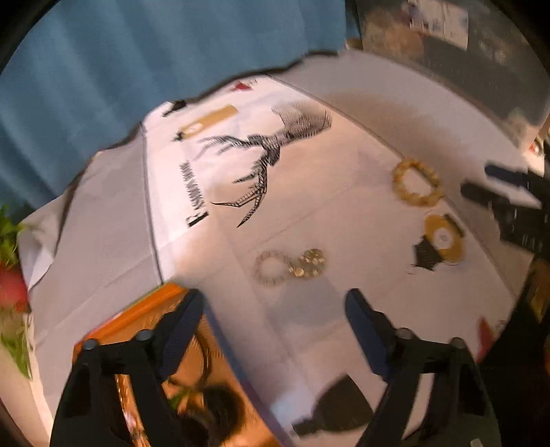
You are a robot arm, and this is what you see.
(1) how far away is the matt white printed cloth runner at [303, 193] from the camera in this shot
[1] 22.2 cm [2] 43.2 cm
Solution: 1
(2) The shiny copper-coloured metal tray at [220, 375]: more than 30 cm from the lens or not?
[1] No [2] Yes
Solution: 1
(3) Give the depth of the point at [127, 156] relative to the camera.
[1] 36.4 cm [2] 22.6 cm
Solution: 1
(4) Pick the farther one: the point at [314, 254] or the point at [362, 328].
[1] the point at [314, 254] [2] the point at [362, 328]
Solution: 1
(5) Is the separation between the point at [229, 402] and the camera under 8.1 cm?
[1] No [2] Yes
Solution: 1
